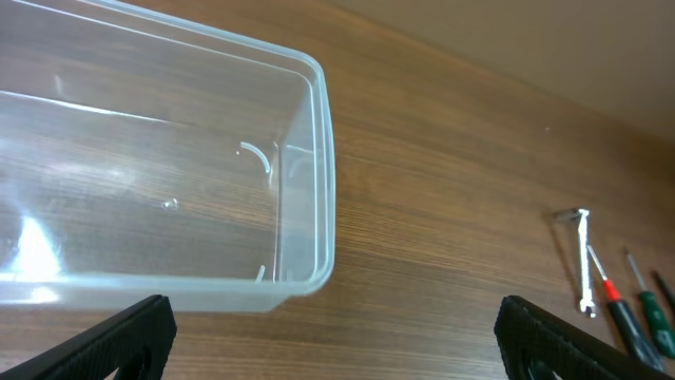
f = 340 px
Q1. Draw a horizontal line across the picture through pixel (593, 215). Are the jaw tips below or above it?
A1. The jaw tips appear below pixel (593, 215) in the picture.

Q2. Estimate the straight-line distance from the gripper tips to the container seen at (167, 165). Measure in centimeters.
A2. approx 24.2 cm

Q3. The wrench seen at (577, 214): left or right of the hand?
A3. That's right.

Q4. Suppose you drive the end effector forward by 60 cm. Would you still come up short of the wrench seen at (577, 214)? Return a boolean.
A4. False

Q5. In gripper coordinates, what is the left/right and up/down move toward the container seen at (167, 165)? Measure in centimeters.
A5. You'd move 14.2 cm left and 3.4 cm down.

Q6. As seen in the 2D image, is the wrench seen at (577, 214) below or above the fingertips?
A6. The wrench seen at (577, 214) appears above the fingertips in the 2D image.

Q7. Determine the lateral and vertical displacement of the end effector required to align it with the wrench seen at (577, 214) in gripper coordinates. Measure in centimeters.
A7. It's 28.7 cm right and 13.3 cm down in the gripper's frame.

